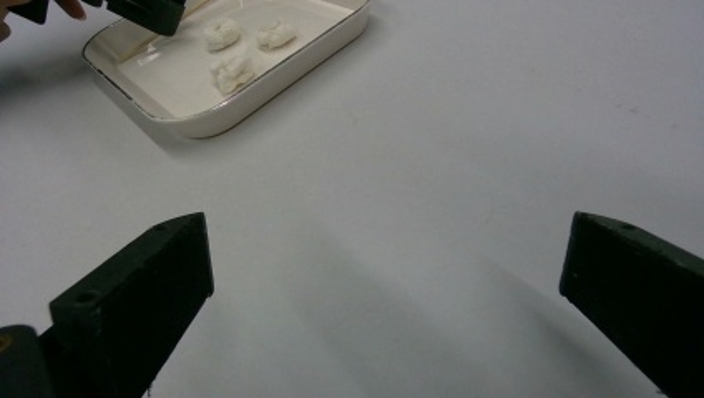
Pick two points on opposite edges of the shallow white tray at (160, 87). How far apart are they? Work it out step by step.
Real span ≈ 16.3 cm
Opposite edges: (106, 91), (358, 36)
Apparent span = sqrt((358 - 106)^2 + (91 - 36)^2) = 258 px
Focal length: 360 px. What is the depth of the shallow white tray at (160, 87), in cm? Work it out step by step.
Distance from the camera = focal length * real span / apparent span = 360 * 16.3 / 258 = 22.7 cm
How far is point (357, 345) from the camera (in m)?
0.11
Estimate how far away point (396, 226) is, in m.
0.13
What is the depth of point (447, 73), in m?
0.18
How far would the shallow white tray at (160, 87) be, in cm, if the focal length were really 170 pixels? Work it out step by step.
Distance from the camera = focal length * real span / apparent span = 170 * 16.3 / 258 = 10.7 cm
